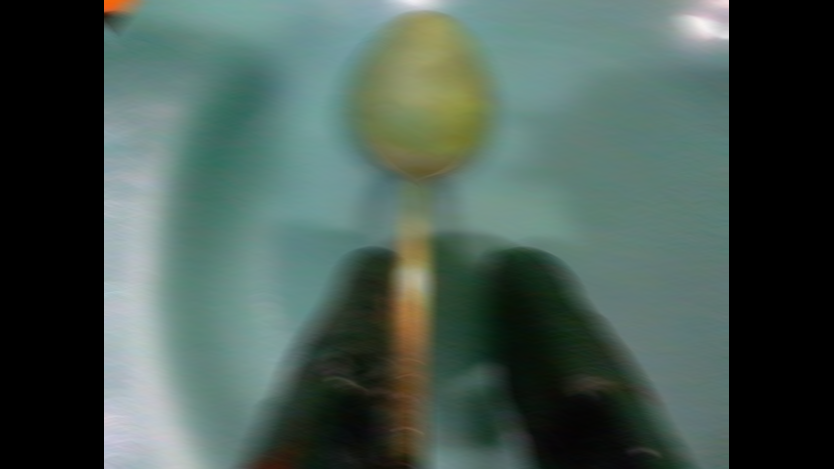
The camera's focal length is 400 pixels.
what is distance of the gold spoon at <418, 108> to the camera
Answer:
about 10.0 centimeters
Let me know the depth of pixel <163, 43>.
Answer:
about 9.1 centimeters
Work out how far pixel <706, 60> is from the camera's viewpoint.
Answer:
about 10.3 centimeters
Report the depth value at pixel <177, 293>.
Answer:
about 9.2 centimeters
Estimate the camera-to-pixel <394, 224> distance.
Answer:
about 11.0 centimeters
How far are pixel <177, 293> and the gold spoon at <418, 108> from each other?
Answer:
about 7.2 centimeters
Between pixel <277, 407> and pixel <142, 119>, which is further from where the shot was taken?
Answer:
pixel <142, 119>
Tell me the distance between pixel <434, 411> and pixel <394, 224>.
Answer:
about 4.9 centimeters
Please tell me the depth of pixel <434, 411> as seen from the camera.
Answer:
about 9.5 centimeters
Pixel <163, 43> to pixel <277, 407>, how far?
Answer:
about 8.4 centimeters
